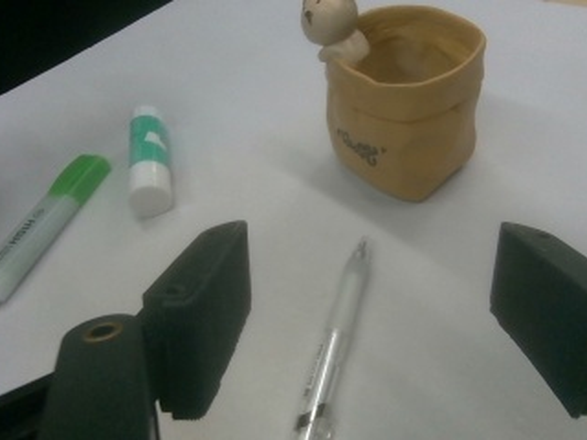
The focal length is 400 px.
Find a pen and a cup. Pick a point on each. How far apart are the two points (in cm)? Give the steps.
Pen: at (332, 341), depth ≈ 17.3 cm
Cup: at (406, 101), depth ≈ 17.3 cm
Gap across the image ≈ 10.9 cm
Depth gap = 17.3 − 17.3 = 0.0 cm
Total distance = √(gap across the image² + depth gap²) = √(10.9² + 0.0²) = 10.9 cm
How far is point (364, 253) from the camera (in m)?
0.203
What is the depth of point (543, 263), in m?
0.081
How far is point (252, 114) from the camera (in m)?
0.306
